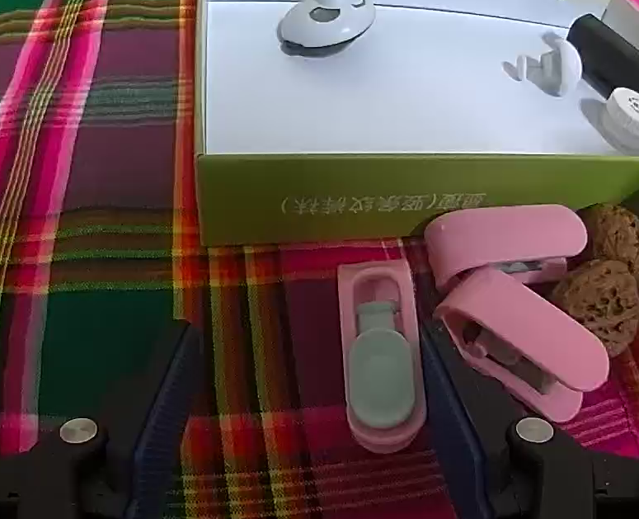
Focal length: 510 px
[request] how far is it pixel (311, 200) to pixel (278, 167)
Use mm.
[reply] 15
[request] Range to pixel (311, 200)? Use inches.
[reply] 5.2
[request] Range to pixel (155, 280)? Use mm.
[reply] 135
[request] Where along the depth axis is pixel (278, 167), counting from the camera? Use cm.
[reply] 12.0
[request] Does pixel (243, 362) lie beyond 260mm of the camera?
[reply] No.
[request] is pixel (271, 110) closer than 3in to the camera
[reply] No.
